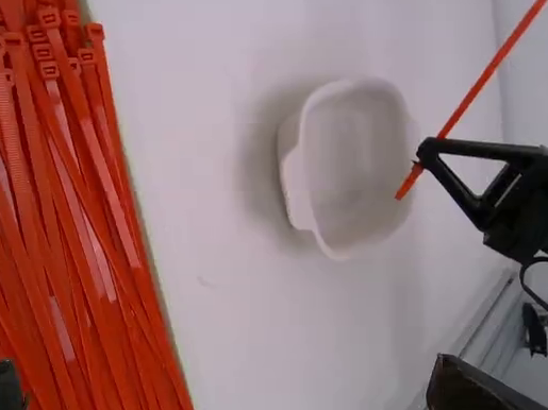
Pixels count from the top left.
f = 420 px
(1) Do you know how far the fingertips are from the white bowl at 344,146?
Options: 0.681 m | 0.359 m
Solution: 0.359 m
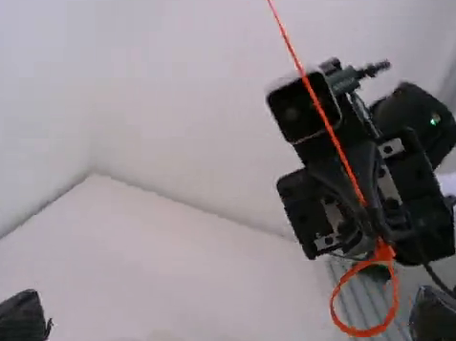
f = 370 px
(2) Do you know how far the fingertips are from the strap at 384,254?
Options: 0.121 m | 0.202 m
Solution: 0.121 m
